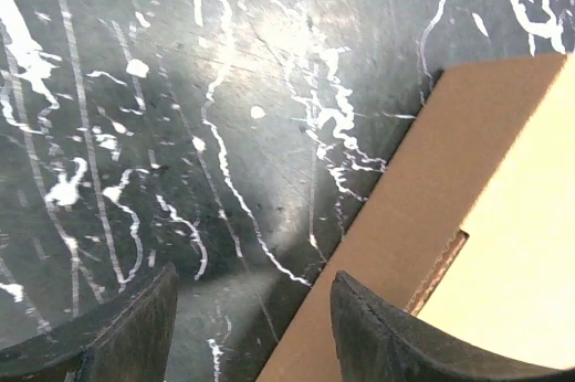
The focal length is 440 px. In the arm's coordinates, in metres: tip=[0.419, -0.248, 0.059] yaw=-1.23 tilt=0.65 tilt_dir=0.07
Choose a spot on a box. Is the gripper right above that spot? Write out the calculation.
Box: at (483, 233)
Spot straight below the gripper: (234, 246)
Error right in the image ≈ 0.070 m
Error up in the image ≈ 0.019 m
Image right, in the arm's axes = (cos(yaw), sin(yaw)) = (cos(-1.23), sin(-1.23)) = (0.334, -0.942)
Image up, in the arm's axes = (-sin(yaw), cos(yaw)) = (0.942, 0.334)
Move = error right · image right + error up · image up = 0.070 · (0.334, -0.942) + 0.019 · (0.942, 0.334) = (0.041, -0.060) m
Goal = tip + move = (0.419, -0.248) + (0.041, -0.060) = (0.460, -0.308) m
Distance to move = √(0.041² + (-0.060)²) = 0.073 m
Lined up (within 0.02 m)? 0.073 ≥ 0.02, so no
